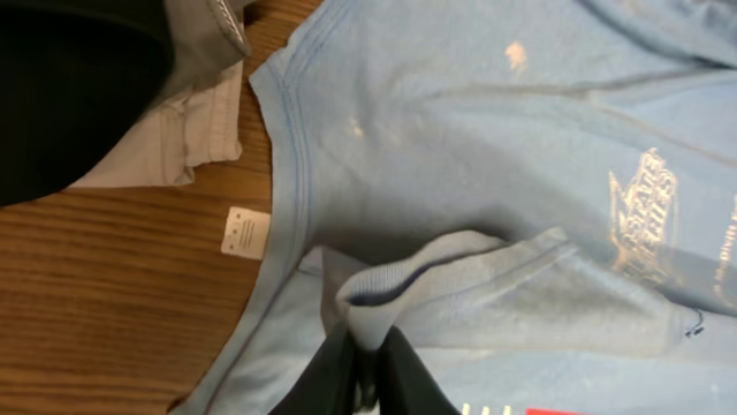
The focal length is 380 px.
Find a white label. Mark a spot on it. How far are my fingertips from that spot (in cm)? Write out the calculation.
Where the fingertips would meet: at (366, 341), depth ≈ 9.5 cm
White label: at (247, 225), depth ≈ 20.9 cm
Forward = object depth - fingertip depth = 20.9 - 9.5 = 11.4 cm
Right of the fingertips ≈ -6.8 cm
Down from the fingertips ≈ -2.4 cm
Distance = √(forward² + right² + down²) = √(11.4² + (-6.8)² + (-2.4)²) = 13.5 cm
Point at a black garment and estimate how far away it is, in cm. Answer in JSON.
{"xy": [85, 47], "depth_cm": 13.7}
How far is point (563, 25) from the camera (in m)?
0.239
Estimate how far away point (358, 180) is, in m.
0.219
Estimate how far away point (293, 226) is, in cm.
21.3
